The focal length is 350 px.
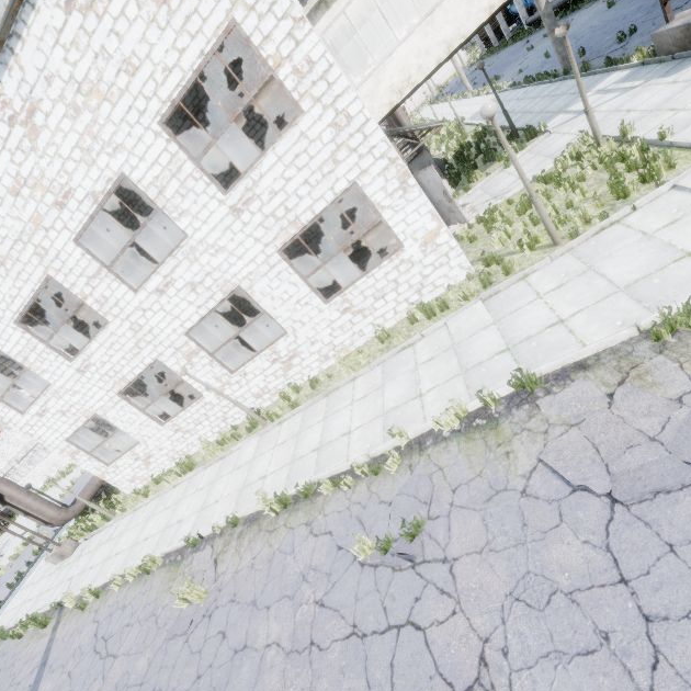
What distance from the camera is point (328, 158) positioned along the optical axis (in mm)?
8459

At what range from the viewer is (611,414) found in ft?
15.4

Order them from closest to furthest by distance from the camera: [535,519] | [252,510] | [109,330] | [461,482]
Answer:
[535,519]
[461,482]
[252,510]
[109,330]

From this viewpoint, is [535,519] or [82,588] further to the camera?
[82,588]

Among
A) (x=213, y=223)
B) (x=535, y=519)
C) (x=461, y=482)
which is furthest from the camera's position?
(x=213, y=223)

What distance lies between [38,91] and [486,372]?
468 inches

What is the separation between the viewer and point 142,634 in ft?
27.2

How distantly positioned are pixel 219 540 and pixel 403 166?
10335mm

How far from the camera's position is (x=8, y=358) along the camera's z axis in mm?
15921

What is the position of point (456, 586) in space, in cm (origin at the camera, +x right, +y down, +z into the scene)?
(141, 306, 448)

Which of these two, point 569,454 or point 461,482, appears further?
point 461,482

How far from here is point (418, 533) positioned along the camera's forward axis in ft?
17.4

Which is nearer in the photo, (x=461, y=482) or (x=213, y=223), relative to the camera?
(x=461, y=482)

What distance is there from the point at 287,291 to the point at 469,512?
25.0 ft

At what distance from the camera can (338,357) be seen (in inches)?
459

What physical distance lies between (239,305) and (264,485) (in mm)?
14391

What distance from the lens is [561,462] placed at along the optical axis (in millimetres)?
4617

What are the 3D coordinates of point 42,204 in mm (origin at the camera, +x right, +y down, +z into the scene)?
(-8364, -3889, 9615)

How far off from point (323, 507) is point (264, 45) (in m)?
9.73

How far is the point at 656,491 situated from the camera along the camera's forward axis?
12.5ft

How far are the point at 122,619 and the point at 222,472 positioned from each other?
430cm

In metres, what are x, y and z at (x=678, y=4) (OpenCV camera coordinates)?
(12.86, -13.16, 13.60)

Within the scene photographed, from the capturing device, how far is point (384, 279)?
395 inches
